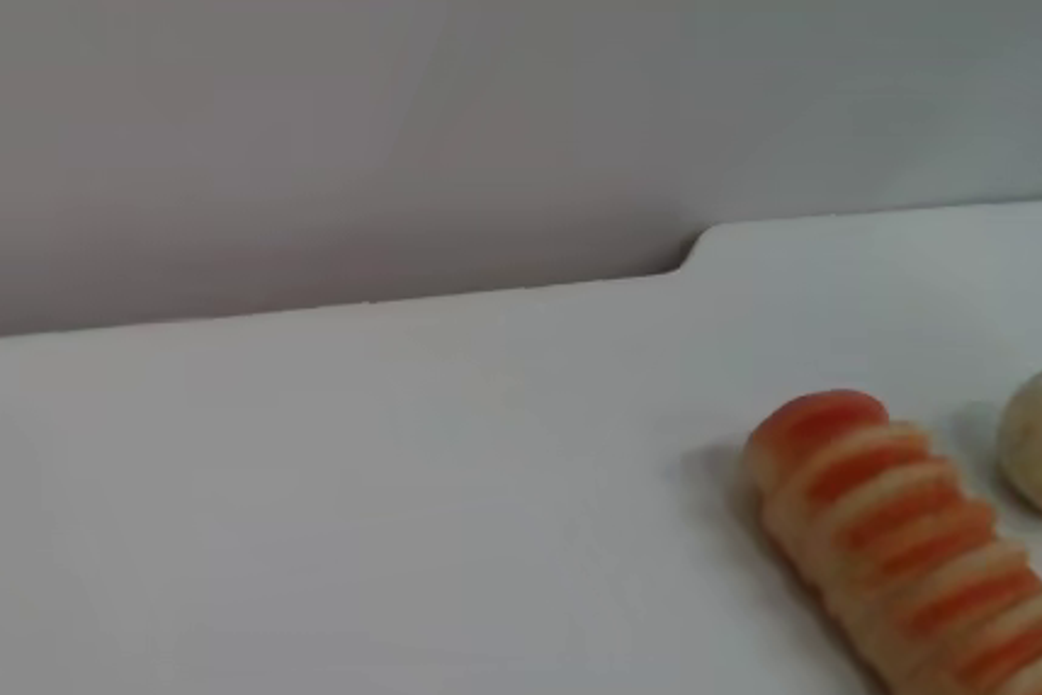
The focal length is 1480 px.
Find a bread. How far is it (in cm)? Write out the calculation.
Location: (950, 572)
Edge pixels: (883, 686), (1028, 557)
Size in pixels = sqrt((1028 - 883)^2 + (686 - 557)^2) = 194 px
True size: about 5.4 cm
Depth = focal length * true size / size in pixels = 1480 * 5.4 / 194 = 41.2 cm
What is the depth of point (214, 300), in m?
0.45
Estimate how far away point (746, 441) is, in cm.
44.7
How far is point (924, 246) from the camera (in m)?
0.63
